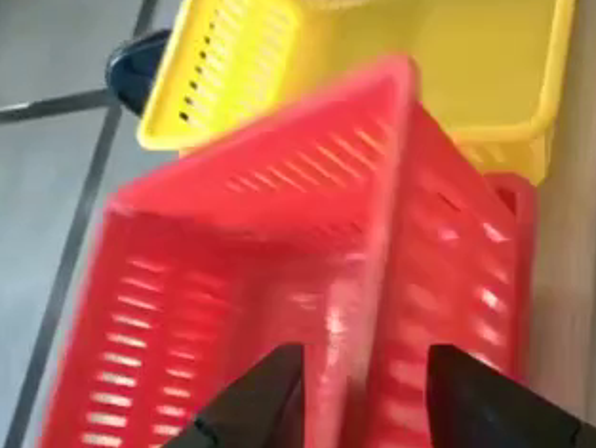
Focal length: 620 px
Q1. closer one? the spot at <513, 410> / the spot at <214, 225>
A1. The spot at <513, 410>

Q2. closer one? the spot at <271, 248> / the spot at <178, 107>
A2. The spot at <271, 248>

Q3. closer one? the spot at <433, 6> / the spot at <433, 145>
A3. The spot at <433, 145>

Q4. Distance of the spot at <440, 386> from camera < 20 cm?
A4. Yes

